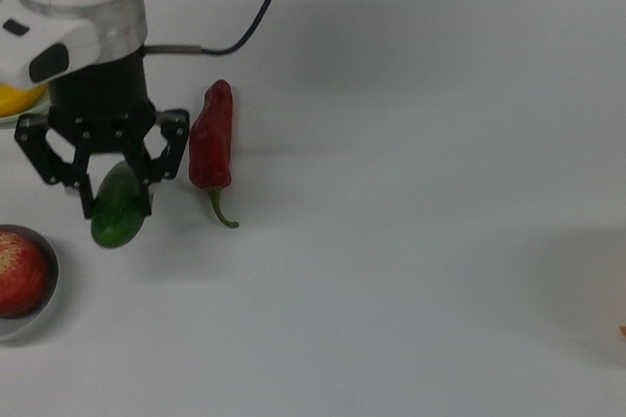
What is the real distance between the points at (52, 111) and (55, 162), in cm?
6.4
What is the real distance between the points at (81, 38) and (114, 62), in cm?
5.1
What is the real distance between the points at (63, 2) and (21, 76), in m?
0.058
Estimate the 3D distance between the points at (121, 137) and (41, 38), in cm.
12.8
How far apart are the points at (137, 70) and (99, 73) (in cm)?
3.5
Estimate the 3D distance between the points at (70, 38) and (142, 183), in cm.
18.2
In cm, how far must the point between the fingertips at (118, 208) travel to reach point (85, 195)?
3.8
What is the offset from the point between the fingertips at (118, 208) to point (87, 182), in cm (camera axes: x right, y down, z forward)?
-1.9, -2.3, -2.5
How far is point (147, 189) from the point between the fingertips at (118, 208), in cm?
4.0
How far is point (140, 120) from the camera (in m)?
0.695
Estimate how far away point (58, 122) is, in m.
0.682
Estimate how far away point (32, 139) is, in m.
0.688
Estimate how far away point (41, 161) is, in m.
0.704
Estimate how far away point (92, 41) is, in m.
0.600
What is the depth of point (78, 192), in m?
0.740
